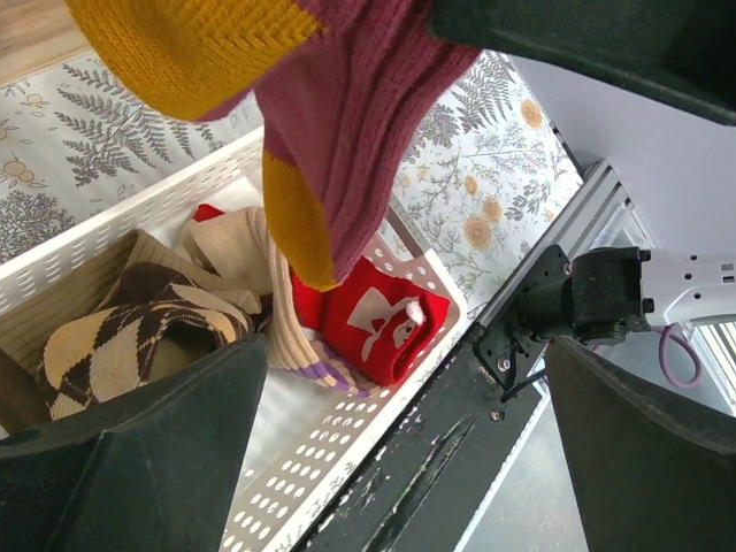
Query: Which way do we move the white basket seen at (x=308, y=449) to line it up with the gripper, right or left in the photo?
Result: right
Query: Should the gripper move to the right or to the left in order to pull away from the red sock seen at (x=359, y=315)?
Result: right
Query: In image coordinates, must the white basket seen at (x=308, y=449) move up or down to reach the red sock?
Result: up
